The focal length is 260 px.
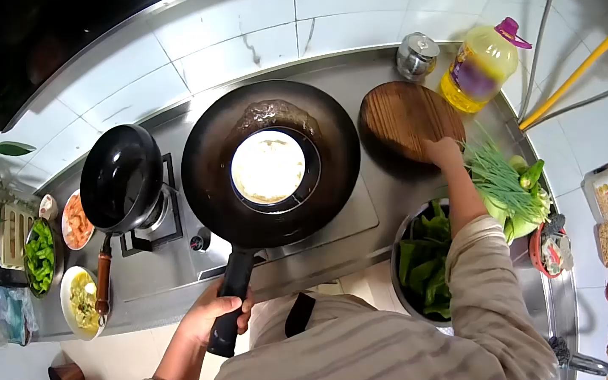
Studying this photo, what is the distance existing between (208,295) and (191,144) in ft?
0.926

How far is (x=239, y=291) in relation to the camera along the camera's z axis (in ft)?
1.090

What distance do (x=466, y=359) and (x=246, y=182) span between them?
0.400 meters

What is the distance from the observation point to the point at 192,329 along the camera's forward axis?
0.306 metres

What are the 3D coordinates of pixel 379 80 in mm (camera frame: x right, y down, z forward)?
(243, -367, 789)

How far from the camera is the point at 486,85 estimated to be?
0.570 metres

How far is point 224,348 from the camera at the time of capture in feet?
0.914

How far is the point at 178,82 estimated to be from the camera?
70.7 centimetres

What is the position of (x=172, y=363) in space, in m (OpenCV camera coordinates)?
(-0.197, 0.248, 0.284)

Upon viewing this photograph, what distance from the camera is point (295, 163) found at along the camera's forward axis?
1.419 ft

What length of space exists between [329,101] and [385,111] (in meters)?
0.255

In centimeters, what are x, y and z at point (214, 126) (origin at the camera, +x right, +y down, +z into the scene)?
(-18.1, -13.2, 50.0)

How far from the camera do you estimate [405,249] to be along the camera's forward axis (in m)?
0.464

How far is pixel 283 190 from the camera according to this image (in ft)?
1.431

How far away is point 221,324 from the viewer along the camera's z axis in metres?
0.301

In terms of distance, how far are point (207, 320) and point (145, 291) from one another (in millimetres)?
470

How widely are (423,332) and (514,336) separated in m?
0.103

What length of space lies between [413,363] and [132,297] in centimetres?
73.5
